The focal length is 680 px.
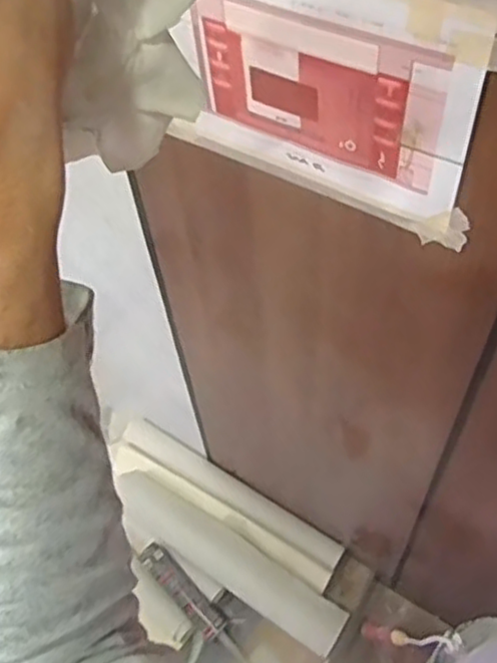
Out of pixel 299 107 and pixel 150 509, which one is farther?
pixel 150 509

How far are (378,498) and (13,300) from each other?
1022 mm

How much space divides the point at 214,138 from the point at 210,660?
1124 mm

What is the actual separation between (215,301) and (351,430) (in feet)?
0.912

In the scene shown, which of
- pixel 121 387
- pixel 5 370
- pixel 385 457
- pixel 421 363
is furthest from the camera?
pixel 121 387

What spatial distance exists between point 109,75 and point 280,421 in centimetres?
97.0

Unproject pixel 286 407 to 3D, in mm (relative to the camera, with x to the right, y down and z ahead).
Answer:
(62, 123, 1133)

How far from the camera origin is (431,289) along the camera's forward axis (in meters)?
0.675

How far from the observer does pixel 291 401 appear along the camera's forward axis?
3.604 feet

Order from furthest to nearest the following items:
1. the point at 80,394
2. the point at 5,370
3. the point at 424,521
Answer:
the point at 424,521 > the point at 80,394 > the point at 5,370

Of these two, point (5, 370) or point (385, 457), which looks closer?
point (5, 370)

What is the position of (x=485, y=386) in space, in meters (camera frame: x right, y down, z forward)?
(0.264, 0.061, 0.766)

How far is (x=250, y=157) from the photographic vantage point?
2.204 feet

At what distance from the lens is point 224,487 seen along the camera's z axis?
5.075 feet

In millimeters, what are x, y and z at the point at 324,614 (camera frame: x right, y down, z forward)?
(152, 564, 1420)

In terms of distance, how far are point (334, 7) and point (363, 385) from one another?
524 millimetres

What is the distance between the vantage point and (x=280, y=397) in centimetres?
111.5

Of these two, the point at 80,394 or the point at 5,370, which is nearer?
the point at 5,370

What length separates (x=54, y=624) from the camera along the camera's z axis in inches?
11.32

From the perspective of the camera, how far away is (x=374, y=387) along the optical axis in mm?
882

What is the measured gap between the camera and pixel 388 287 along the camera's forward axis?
2.343 ft

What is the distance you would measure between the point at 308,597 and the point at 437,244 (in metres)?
1.019

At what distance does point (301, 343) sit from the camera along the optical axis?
0.910 meters
